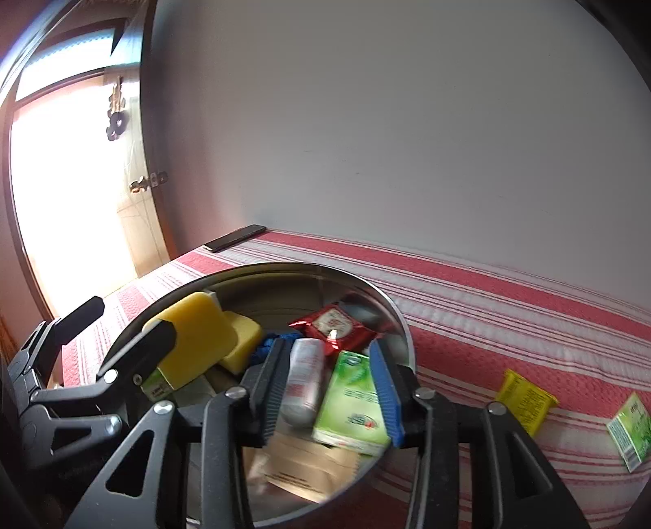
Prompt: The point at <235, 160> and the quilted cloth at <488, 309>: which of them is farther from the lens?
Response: The point at <235, 160>.

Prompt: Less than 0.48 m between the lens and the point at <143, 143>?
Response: Nope.

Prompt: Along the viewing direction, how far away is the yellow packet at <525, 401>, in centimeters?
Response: Approximately 14.1 cm.

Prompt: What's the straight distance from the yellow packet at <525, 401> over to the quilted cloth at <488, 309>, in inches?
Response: Approximately 6.3 in.

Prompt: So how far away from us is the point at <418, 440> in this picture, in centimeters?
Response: Approximately 6.3 cm.

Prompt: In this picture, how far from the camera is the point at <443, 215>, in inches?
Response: Approximately 15.6 in.

